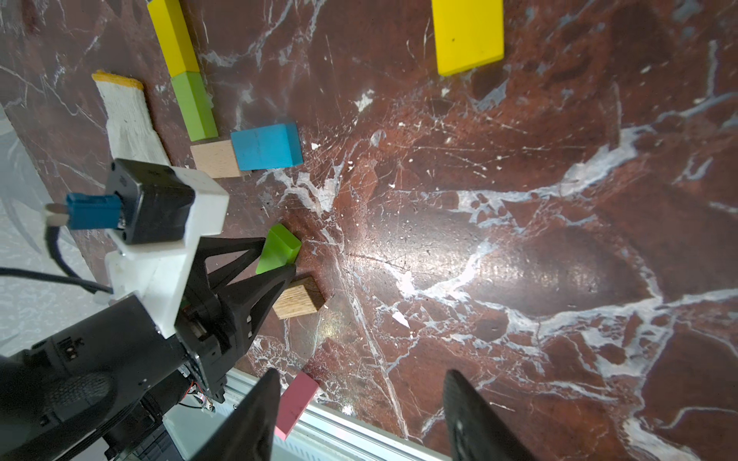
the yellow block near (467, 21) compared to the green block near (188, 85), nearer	the yellow block
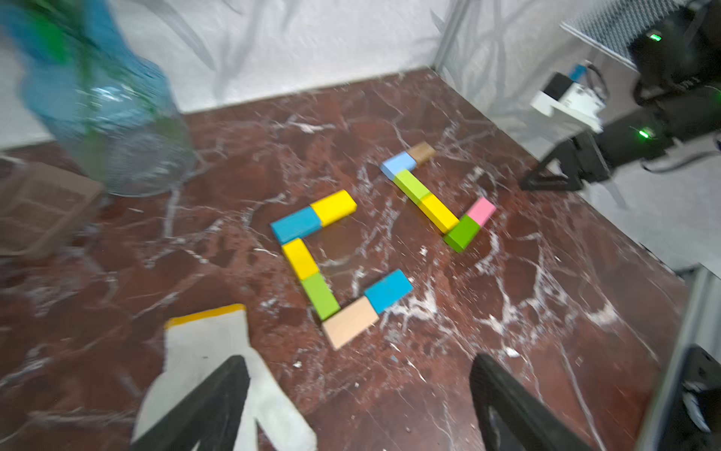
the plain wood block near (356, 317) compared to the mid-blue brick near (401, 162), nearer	the plain wood block
